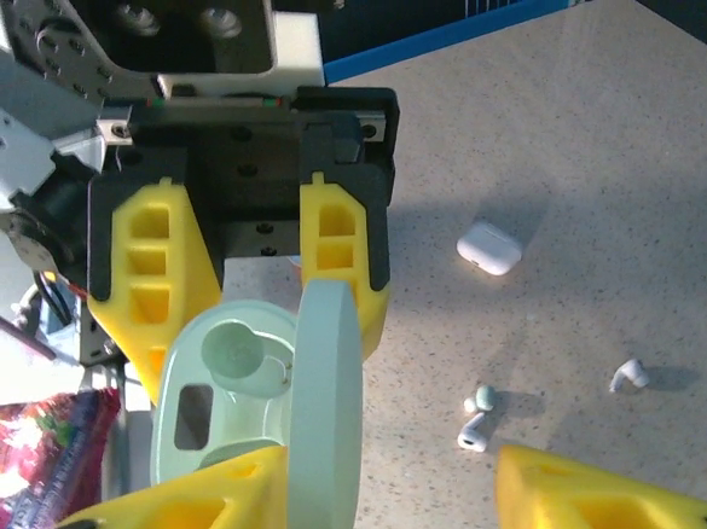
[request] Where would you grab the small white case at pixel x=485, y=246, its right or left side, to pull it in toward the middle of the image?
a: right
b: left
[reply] b
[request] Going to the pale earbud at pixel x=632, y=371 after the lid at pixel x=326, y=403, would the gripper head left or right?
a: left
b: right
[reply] b
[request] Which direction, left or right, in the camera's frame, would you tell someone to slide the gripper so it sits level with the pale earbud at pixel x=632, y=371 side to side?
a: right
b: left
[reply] a
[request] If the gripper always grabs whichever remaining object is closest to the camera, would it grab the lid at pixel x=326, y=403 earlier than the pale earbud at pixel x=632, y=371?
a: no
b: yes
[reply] b
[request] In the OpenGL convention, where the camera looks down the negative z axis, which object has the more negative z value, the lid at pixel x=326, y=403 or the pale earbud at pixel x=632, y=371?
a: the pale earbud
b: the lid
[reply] a
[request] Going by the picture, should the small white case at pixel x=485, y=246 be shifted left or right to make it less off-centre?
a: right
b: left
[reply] b
